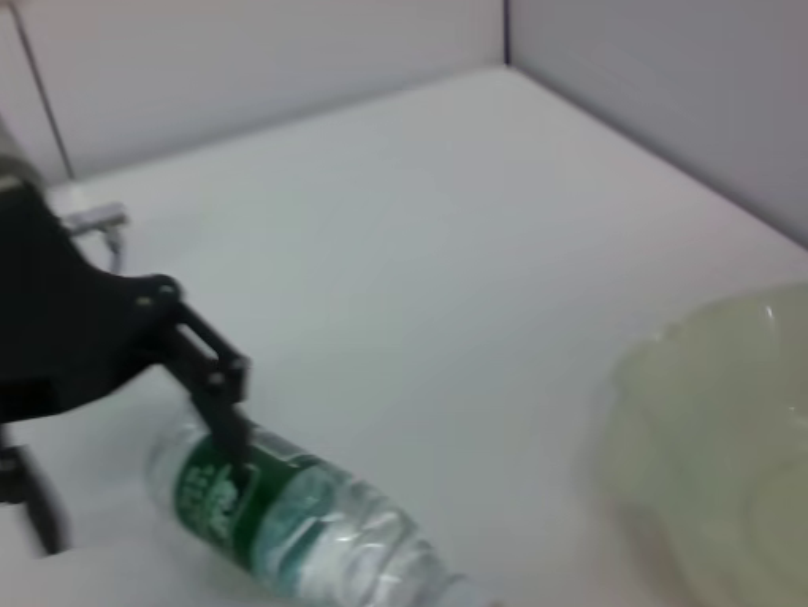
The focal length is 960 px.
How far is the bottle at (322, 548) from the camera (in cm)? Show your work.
Real span ≈ 5.6 cm
Opposite edges: (295, 599), (360, 481)
Span in pixels = √((360 - 295)² + (599 - 481)²) = 135 px
Depth = focal length · real span / span in pixels = 960 · 5.6 / 135 = 39.8 cm
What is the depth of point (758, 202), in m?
0.62
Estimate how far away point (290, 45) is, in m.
0.80
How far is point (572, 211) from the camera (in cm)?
65.5
